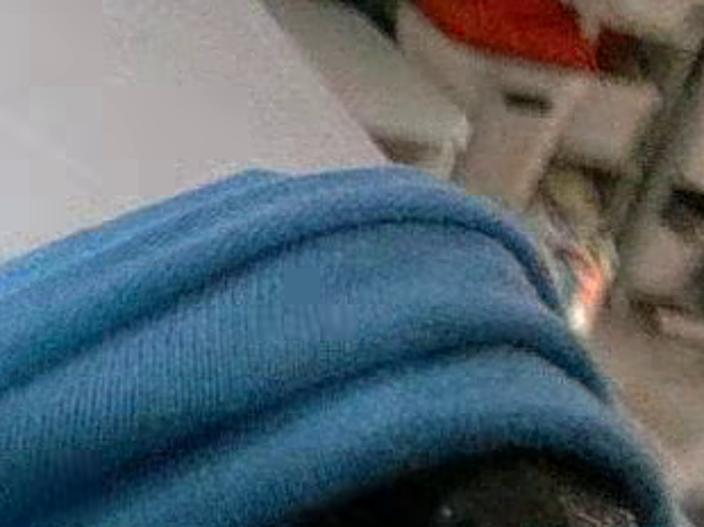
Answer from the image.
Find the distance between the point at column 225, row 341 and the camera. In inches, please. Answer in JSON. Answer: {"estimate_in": 2.5}
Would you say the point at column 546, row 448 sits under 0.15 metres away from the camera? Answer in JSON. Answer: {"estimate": true}
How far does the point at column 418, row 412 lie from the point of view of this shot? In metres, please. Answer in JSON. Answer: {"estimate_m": 0.063}
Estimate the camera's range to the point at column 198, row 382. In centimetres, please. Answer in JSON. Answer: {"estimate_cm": 6.1}
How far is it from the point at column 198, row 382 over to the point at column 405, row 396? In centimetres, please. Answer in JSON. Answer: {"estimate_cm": 1.4}
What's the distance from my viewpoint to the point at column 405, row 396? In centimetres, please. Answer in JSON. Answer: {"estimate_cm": 6.4}
